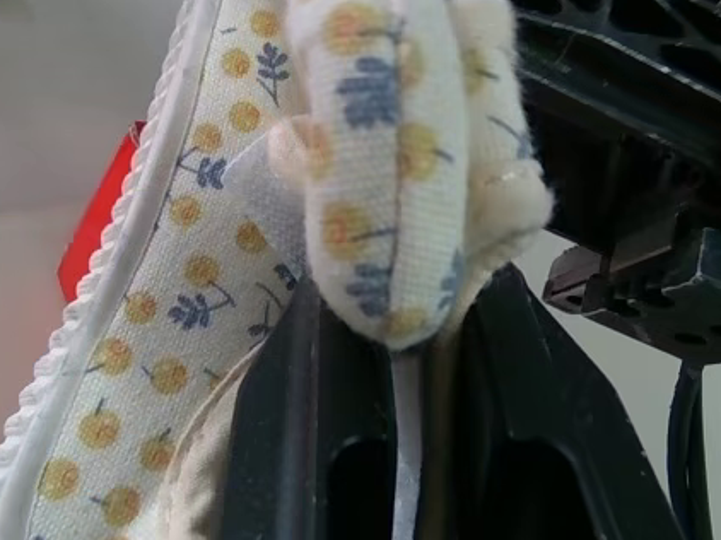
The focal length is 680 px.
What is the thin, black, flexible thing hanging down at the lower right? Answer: A cable
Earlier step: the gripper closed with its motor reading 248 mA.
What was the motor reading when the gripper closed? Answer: 248 mA
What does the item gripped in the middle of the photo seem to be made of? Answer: It seems to be made of soft woven fabric.
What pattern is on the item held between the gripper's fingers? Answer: It has round yellow flowers or berries and blue leafy sprigs on a cream background.
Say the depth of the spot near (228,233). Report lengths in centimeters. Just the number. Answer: 10.4
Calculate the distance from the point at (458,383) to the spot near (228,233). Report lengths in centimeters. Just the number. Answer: 4.8
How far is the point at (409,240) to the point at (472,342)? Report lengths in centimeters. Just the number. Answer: 1.5
